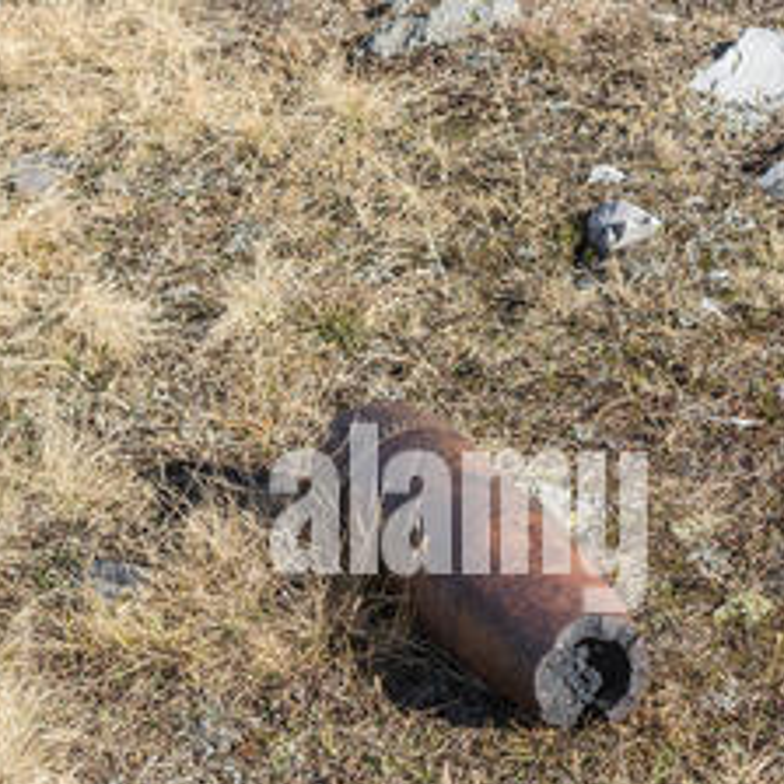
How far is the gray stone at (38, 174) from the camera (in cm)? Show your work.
Edge pixels: (5, 177), (70, 176)
Physical span ≈ 27.4 cm
Span in pixels = √((70 − 5)² + (177 − 176)²) = 65 px
Focal length ≈ 1520 px
Depth = focal length × physical span / span in pixels = 1520 × 27.4 / 65 = 640.7 cm
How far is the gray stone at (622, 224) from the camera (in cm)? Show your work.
Edge pixels: (585, 244), (659, 218)
Physical span ≈ 30.6 cm
Span in pixels = √((659 − 585)² + (244 − 218)²) = 78 px
Depth = focal length × physical span / span in pixels = 1520 × 30.6 / 78 = 596.3 cm
